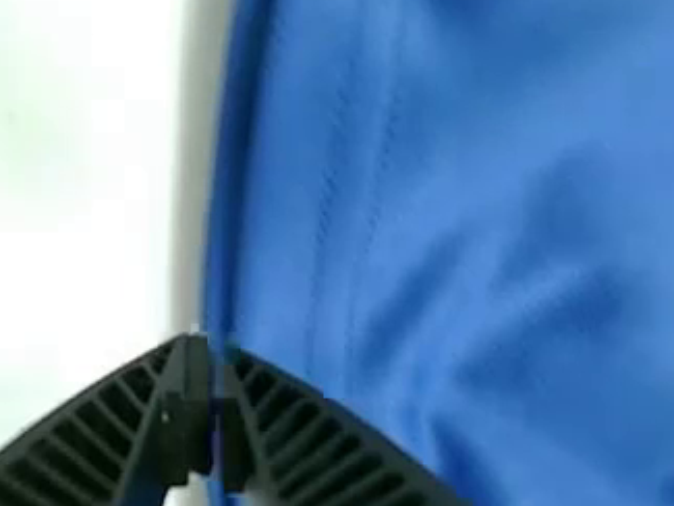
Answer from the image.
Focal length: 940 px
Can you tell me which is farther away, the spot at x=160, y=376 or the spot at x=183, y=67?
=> The spot at x=183, y=67
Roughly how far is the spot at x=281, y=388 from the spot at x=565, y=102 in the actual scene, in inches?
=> 2.8 inches
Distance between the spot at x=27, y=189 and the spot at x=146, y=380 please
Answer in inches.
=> 1.7 inches
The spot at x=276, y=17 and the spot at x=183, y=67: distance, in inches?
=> 0.6 inches
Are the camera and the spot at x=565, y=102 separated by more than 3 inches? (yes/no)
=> Yes
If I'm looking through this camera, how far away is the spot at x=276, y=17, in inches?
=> 5.5 inches
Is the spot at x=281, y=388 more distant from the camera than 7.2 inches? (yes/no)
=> No
